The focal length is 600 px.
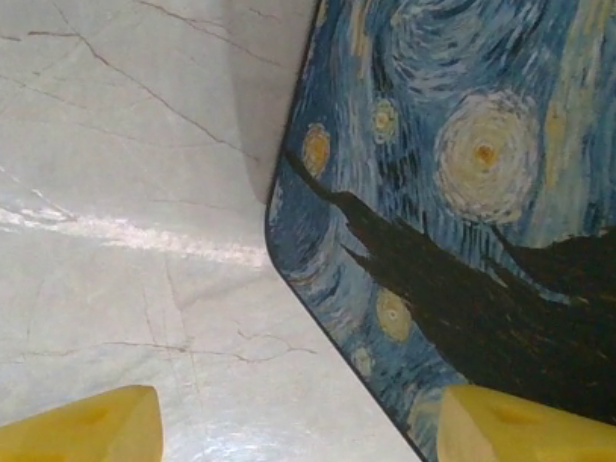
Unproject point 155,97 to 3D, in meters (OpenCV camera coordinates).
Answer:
(-0.038, -0.033, 0.144)

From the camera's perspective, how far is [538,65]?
0.092 meters

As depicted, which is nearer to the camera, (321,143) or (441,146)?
(441,146)

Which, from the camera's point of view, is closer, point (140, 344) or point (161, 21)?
point (161, 21)

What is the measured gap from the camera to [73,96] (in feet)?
0.445

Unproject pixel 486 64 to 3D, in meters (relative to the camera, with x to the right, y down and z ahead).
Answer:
(0.031, -0.029, 0.101)

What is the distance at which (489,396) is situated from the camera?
86mm

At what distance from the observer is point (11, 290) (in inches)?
6.09

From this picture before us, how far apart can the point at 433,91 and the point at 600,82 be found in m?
0.035

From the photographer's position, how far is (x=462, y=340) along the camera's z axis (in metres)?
0.109

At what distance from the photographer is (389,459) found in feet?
0.928

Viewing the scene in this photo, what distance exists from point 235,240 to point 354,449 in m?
0.134

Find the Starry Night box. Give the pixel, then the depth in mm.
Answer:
(547, 127), 91 mm

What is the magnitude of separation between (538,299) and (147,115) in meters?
0.100

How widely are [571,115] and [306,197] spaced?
0.079 meters

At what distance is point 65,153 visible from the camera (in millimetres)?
142

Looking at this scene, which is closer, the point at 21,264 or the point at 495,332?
the point at 495,332

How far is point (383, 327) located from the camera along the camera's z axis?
0.422 feet
